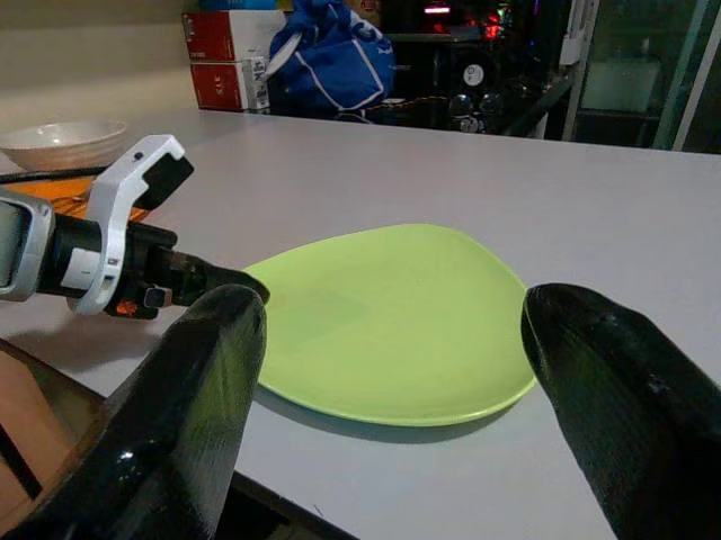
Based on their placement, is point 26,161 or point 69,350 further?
point 26,161

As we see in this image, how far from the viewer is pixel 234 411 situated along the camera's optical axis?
0.267ft

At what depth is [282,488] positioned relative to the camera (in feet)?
0.635

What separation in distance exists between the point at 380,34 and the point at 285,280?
2.865 ft

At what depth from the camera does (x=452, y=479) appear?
19.3 cm

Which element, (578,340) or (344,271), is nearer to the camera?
(578,340)

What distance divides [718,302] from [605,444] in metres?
0.298

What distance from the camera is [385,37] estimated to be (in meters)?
1.043

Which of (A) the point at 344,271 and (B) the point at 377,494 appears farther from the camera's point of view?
(A) the point at 344,271

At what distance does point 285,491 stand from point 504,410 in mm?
110

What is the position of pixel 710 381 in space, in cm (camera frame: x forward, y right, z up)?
(6.2, 4.8, -1.6)

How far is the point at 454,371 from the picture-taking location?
0.833 ft

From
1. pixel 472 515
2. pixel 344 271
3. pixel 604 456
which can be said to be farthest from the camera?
pixel 344 271

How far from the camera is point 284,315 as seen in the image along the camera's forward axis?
0.307 m

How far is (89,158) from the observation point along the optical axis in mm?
572

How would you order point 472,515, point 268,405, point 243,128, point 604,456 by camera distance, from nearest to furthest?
point 604,456 → point 472,515 → point 268,405 → point 243,128

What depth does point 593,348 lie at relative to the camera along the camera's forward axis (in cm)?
7.2

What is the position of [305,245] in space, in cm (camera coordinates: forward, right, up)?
(37.8, -4.5, 1.5)

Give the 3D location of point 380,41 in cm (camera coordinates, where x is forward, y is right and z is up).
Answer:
(102.3, 4.4, 50.2)

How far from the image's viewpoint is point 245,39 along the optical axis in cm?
100.7

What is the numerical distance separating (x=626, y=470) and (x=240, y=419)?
2.58 inches

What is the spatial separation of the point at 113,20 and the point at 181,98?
20.4cm

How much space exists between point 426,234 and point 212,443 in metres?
0.330
